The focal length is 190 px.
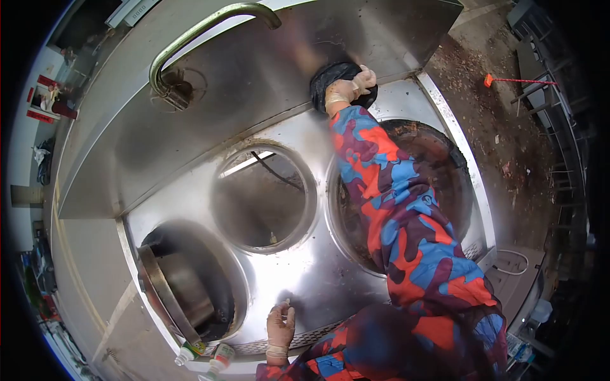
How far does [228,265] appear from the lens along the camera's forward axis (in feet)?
1.56

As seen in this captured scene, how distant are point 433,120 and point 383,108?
0.18 meters

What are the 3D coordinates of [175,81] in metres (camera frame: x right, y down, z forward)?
(-0.199, -0.167, 0.216)

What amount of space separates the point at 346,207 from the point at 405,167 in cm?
18.0

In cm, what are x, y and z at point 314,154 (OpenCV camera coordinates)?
(2.7, -9.5, 52.8)

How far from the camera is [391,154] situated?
291mm

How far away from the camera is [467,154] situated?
17.48 inches

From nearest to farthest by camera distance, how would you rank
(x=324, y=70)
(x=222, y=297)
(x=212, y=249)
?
(x=324, y=70) → (x=222, y=297) → (x=212, y=249)

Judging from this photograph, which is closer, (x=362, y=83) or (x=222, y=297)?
(x=362, y=83)

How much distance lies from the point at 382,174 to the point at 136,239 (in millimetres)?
902

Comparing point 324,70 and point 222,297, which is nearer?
point 324,70

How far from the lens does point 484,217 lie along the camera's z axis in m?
0.42

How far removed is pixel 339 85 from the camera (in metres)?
0.37

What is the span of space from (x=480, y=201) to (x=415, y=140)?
0.31 meters

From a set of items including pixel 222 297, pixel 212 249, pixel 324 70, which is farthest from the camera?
pixel 212 249

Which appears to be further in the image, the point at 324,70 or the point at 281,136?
the point at 281,136

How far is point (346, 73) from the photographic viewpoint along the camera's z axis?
0.35 meters

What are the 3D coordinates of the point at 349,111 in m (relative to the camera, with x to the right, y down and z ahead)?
(0.086, -0.149, 0.345)

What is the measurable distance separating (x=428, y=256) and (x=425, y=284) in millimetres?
31

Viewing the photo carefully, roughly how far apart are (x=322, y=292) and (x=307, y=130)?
1.501ft

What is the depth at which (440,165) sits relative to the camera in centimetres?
45.3

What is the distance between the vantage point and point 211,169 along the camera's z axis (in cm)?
52.8

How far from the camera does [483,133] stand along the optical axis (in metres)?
1.16
